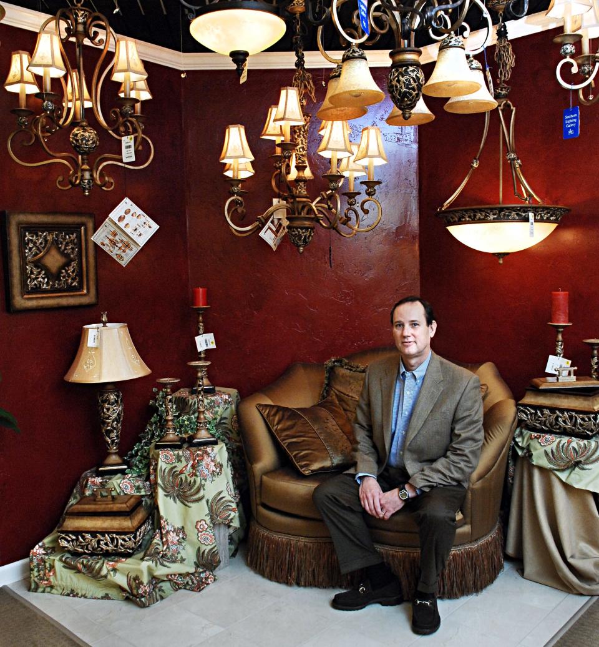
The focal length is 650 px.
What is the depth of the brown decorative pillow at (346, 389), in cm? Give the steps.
Edge pixels: (365, 366), (350, 420)
Real span ≈ 31.3 cm
Span in pixels = √((365 - 350)² + (420 - 366)²) = 56 px
Depth = focal length × real span / span in pixels = 650 × 31.3 / 56 = 363.3 cm
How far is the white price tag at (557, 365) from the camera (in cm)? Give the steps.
Edge pixels: (546, 361), (569, 367)
Real span ≈ 11.6 cm
Span in pixels = √((569 - 546)² + (367 - 361)²) = 24 px
Depth = focal length × real span / span in pixels = 650 × 11.6 / 24 = 314.2 cm
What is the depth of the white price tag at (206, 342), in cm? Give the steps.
Edge pixels: (196, 344), (215, 340)
Real span ≈ 11.7 cm
Span in pixels = √((215 - 196)² + (344 - 340)²) = 19 px
Depth = focal length × real span / span in pixels = 650 × 11.7 / 19 = 400.3 cm
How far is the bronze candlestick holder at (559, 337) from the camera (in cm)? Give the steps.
Edge pixels: (559, 323), (559, 356)
Real span ≈ 16.7 cm
Span in pixels = 356 - 323 = 33 px
Depth = focal length × real span / span in pixels = 650 × 16.7 / 33 = 328.9 cm
